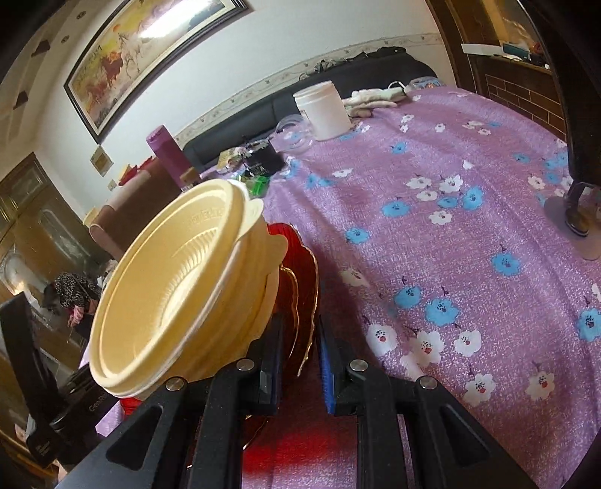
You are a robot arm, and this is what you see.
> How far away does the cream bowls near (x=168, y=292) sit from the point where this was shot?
Depth: 16.8 cm.
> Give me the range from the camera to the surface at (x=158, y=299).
The surface at (x=158, y=299) sits about 16.3 cm away.
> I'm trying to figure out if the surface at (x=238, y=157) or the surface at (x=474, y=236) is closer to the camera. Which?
Looks like the surface at (x=474, y=236).
